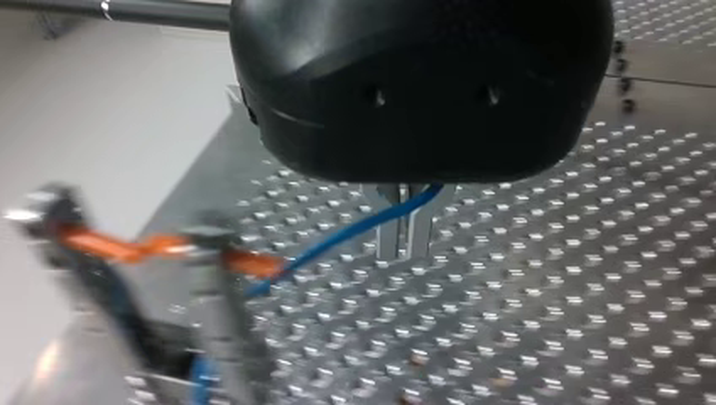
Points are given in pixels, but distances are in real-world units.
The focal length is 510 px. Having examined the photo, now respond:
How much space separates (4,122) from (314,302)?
5.811 ft

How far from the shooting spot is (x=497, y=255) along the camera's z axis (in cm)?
28.5

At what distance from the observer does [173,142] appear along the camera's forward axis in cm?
152.2

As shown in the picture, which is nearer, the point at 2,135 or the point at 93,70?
the point at 2,135

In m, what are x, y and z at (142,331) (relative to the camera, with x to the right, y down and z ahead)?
(-0.043, 0.023, 0.101)

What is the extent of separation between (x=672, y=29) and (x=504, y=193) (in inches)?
11.13

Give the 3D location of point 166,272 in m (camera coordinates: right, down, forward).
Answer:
(-0.107, 0.032, 0.281)

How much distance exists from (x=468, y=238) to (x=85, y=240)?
0.238 m

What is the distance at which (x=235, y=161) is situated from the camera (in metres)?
0.346

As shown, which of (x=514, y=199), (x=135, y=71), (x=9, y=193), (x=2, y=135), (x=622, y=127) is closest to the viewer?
(x=514, y=199)

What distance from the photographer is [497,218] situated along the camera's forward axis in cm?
30.3

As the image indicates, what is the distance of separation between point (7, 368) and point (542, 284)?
1133mm

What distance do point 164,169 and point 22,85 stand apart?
756mm

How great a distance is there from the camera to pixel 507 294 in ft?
0.870

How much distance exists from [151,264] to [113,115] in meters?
1.527

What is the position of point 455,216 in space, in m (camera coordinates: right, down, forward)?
(0.055, 0.002, 0.305)

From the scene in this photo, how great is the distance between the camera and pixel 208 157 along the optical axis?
0.349m

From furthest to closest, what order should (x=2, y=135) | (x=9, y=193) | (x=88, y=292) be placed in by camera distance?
1. (x=2, y=135)
2. (x=9, y=193)
3. (x=88, y=292)

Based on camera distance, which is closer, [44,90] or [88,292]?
[88,292]

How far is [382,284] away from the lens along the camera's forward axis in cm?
27.1

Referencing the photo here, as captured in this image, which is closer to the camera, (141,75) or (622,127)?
(622,127)

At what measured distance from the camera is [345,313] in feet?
0.854

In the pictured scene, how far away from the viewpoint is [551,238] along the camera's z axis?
0.954 feet
